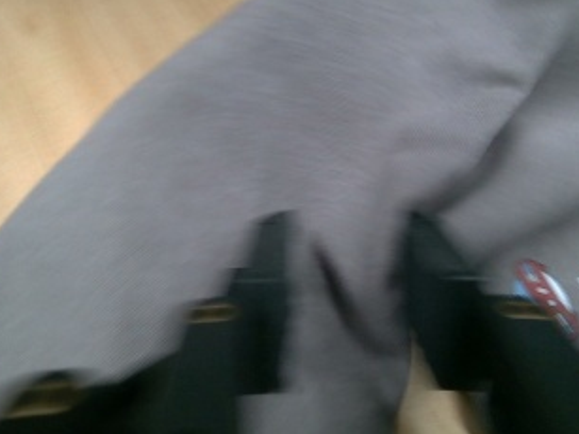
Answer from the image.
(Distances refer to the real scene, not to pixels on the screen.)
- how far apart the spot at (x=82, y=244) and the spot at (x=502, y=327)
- 3.5 inches
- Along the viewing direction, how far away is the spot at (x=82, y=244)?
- 3.9 inches
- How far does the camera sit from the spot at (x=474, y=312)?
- 2.7 inches
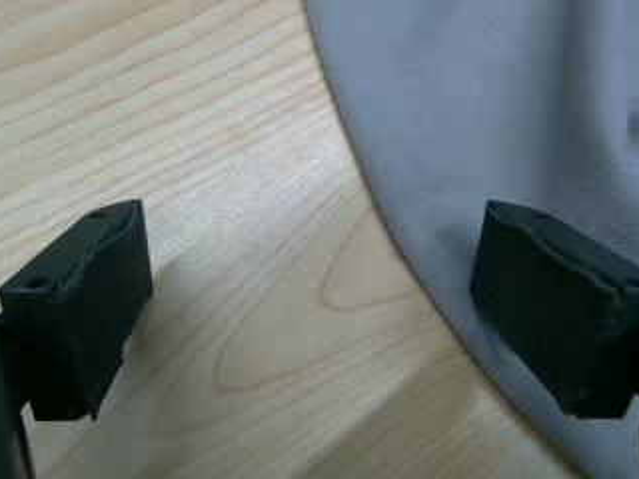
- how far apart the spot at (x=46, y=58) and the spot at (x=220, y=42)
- 2.1 inches
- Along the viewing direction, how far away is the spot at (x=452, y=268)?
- 4.4 inches
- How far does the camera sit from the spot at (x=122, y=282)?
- 3.1 inches
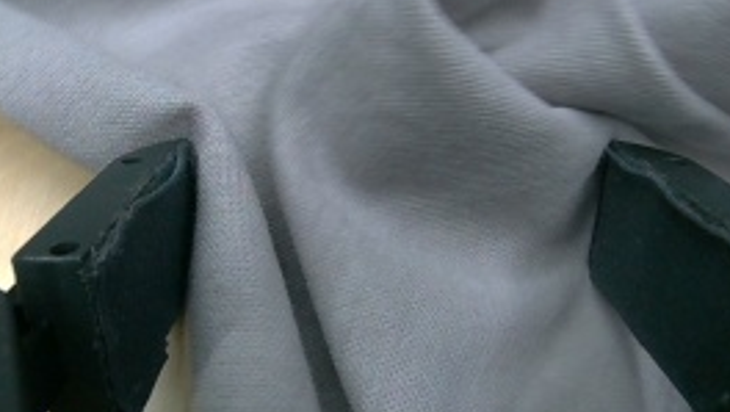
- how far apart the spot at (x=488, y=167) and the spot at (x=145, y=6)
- 2.9 inches
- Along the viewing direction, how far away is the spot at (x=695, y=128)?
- 4.1 inches
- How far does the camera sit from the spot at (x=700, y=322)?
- 3.0 inches
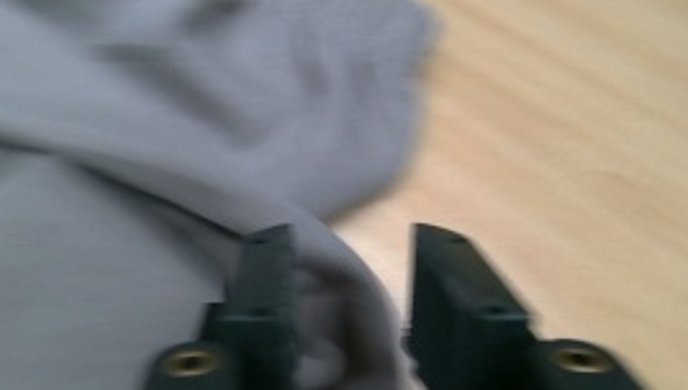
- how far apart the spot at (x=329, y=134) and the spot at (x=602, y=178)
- 4.3 inches
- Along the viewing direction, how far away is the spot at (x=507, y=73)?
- 9.3 inches
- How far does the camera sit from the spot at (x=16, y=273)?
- 5.9 inches
